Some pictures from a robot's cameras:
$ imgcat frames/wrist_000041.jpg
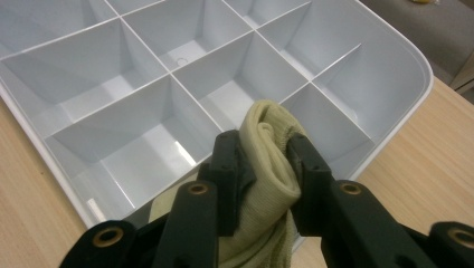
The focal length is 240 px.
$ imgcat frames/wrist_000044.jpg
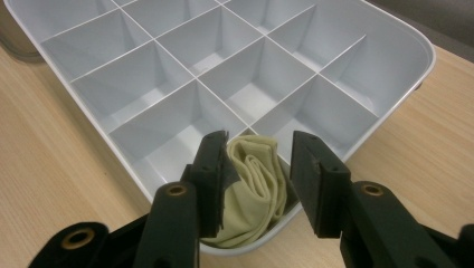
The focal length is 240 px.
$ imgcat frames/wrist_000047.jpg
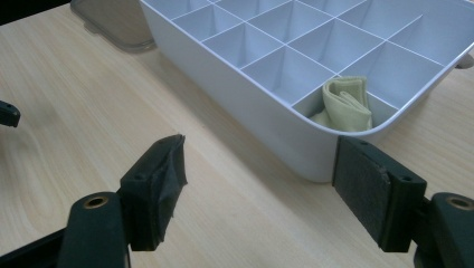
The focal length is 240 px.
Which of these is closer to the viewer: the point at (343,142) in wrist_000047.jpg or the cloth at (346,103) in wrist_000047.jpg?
point at (343,142) in wrist_000047.jpg
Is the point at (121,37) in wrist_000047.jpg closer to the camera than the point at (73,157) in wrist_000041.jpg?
No
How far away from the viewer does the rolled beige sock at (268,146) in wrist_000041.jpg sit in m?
0.086
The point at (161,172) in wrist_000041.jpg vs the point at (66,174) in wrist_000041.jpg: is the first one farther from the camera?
Yes
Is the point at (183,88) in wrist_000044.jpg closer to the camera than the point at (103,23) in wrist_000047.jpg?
Yes
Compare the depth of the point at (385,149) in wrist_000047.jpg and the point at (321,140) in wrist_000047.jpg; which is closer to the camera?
point at (321,140) in wrist_000047.jpg
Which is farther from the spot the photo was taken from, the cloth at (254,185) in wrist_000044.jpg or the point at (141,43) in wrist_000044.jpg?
point at (141,43) in wrist_000044.jpg
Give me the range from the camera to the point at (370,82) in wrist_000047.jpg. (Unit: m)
0.271
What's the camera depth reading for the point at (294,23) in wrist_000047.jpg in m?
0.313
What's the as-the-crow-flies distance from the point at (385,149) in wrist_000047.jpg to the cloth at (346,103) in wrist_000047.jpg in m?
0.081
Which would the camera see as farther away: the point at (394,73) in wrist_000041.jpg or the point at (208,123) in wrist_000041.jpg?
point at (394,73) in wrist_000041.jpg
